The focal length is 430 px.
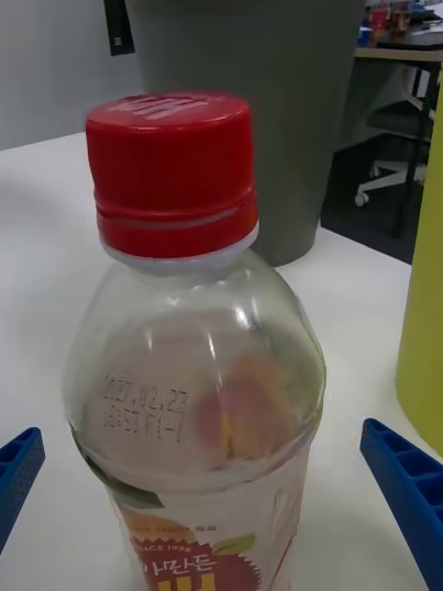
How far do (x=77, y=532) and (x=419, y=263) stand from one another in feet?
0.773

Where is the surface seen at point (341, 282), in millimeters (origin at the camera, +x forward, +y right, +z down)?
(409, 112, -12)

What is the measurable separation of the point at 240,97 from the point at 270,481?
0.986 feet

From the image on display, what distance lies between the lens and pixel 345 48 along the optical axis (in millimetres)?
333

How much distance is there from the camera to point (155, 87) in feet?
1.186

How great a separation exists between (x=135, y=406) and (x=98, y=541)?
6.87 inches

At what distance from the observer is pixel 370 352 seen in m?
0.330

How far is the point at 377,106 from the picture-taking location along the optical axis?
10.095 feet

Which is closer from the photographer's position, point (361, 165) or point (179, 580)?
point (179, 580)

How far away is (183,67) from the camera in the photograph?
12.91 inches

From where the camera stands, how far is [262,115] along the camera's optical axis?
1.110ft

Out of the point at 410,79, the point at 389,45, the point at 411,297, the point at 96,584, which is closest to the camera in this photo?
the point at 96,584

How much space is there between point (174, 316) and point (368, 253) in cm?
40.4

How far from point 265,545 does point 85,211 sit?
0.518 metres

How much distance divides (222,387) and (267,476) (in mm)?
26

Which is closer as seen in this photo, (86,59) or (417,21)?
(86,59)

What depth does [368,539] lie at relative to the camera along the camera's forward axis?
0.216 m

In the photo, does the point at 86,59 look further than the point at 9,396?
Yes

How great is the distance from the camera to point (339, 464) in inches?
9.96

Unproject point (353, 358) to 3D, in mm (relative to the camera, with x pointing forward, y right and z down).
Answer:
(325, 98, 47)

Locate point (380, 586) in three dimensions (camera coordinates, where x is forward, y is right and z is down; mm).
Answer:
(198, 75, 136)

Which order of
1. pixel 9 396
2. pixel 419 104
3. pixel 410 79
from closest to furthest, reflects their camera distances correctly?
pixel 9 396 < pixel 419 104 < pixel 410 79

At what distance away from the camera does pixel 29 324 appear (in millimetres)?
371
